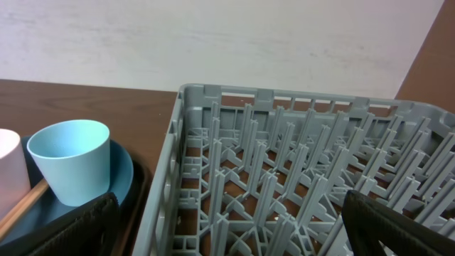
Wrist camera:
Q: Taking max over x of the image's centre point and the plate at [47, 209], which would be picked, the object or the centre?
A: The centre
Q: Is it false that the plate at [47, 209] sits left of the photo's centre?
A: No
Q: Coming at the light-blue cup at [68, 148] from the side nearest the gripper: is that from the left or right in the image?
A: Right
